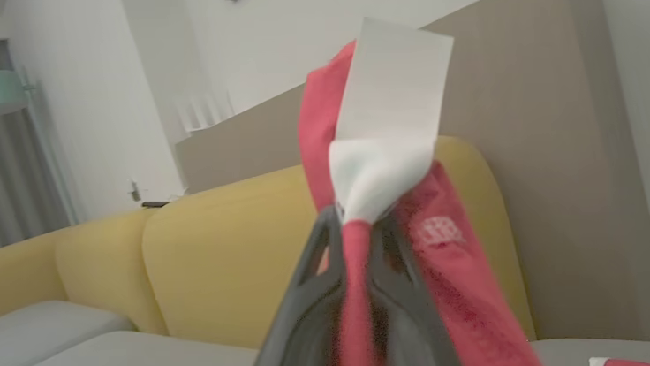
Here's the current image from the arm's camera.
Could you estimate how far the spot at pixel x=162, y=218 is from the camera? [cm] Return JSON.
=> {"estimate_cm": 135.7}
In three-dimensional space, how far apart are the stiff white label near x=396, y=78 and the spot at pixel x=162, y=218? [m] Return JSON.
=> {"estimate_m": 1.352}
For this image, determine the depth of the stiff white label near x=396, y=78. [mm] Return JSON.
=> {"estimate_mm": 115}
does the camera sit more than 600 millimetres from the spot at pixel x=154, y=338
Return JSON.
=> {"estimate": true}
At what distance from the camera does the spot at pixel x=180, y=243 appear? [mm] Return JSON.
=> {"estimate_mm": 1214}
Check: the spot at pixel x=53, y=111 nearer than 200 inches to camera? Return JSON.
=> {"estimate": true}
